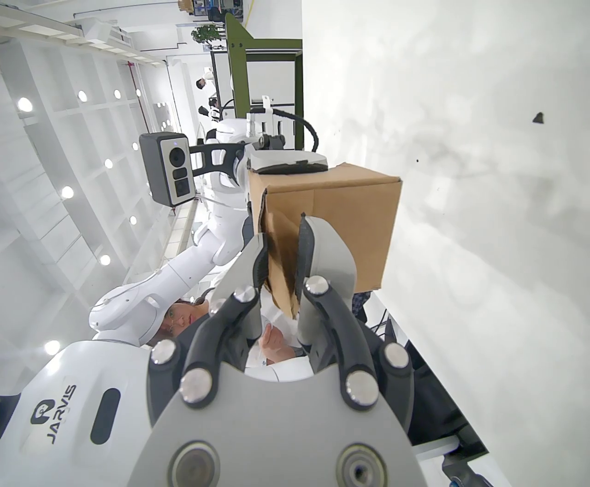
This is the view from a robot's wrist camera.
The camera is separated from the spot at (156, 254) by 563.6 cm.
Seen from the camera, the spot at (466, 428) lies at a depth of 51.2 cm.
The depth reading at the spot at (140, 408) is 29.5 cm.
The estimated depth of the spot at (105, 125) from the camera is 460.0 cm.
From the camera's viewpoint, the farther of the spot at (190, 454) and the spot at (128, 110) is the spot at (128, 110).
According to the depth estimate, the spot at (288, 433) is 4.8 cm from the camera.
